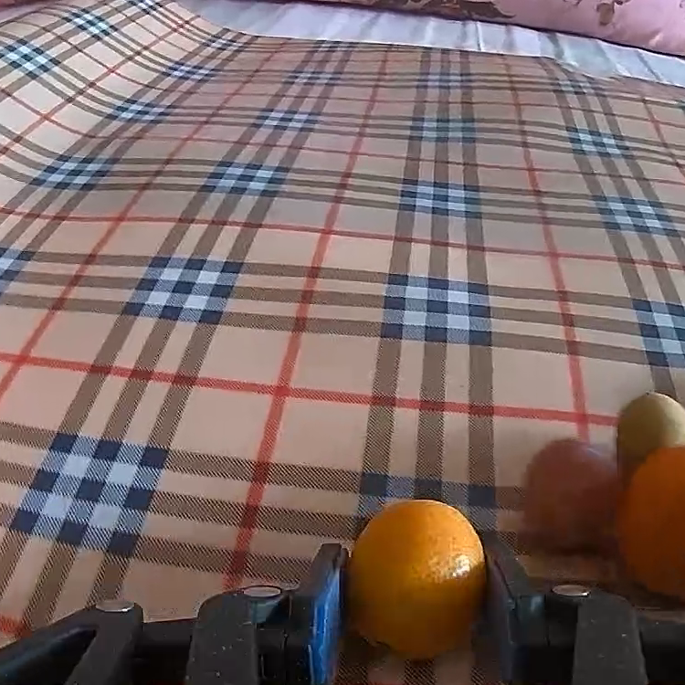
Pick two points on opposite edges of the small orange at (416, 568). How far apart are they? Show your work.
Real span: about 3.5 cm
Edges: (416, 500), (416, 660)
Apparent span = 660 - 500 = 160 px
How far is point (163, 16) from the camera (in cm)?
51.7
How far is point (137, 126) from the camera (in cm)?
37.6
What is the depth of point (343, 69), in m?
0.490
